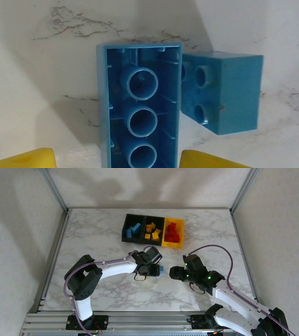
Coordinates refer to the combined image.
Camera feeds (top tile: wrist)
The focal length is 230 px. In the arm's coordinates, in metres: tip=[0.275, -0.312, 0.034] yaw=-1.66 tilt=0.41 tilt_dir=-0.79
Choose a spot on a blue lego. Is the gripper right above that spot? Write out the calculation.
Blue lego: at (141, 117)
Spot straight below the gripper: (116, 158)
Error right in the image ≈ 0.012 m
Error up in the image ≈ 0.016 m
Image right, in the arm's axes = (cos(yaw), sin(yaw)) = (cos(-1.66), sin(-1.66)) = (-0.089, -0.996)
Image up, in the arm's axes = (-sin(yaw), cos(yaw)) = (0.996, -0.089)
Move = error right × image right + error up × image up = 0.012 × (-0.089, -0.996) + 0.016 × (0.996, -0.089) = (0.015, -0.013) m
Target = tip + move = (0.275, -0.312) + (0.015, -0.013) = (0.290, -0.325) m
Distance to move = √(0.015² + (-0.013)²) = 0.01985 m
Lined up (within 0.02 m)? 0.01985 < 0.02, so yes
